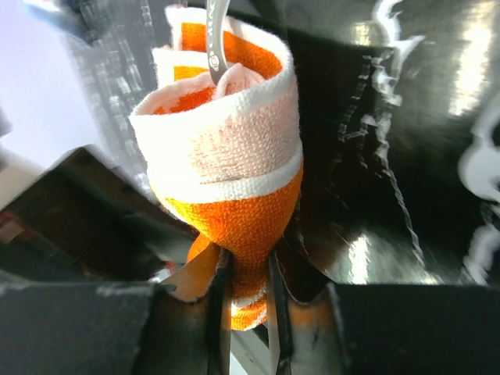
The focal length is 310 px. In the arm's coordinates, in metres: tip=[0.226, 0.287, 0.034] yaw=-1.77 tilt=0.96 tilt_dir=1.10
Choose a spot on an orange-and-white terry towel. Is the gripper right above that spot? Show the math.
Orange-and-white terry towel: at (221, 146)
Where the gripper would land: (287, 211)
Gap right in the picture: about 0.019 m (as if seen from straight overhead; perspective puts the point's pixel left of the landing spot)
Gap up in the picture: about 0.062 m
Picture right, in the arm's axes = (cos(yaw), sin(yaw)) = (cos(-1.77), sin(-1.77)) = (-0.198, -0.980)
Picture up, in the arm's axes = (-sin(yaw), cos(yaw)) = (0.980, -0.198)
Move = gap right * picture right + gap up * picture up = 0.019 * (-0.198, -0.980) + 0.062 * (0.980, -0.198) = (0.057, -0.031) m
Goal = tip + move = (0.226, 0.287) + (0.057, -0.031) = (0.283, 0.256) m
Distance to move = sqrt(0.057^2 + (-0.031)^2) = 0.065 m
Lined up (within 0.02 m)? 0.065 >= 0.02, so no
